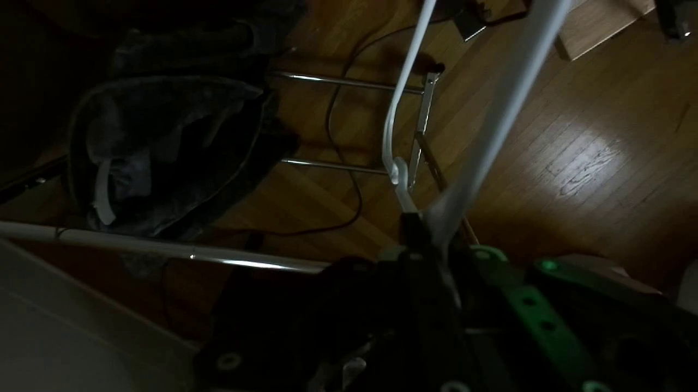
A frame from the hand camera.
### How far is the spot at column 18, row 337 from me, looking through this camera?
That's 1.27 m.

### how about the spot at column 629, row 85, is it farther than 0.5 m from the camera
Yes.

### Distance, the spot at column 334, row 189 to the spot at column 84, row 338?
Roughly 1.03 m in a straight line.

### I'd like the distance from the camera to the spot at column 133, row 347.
Roughly 1.50 m.

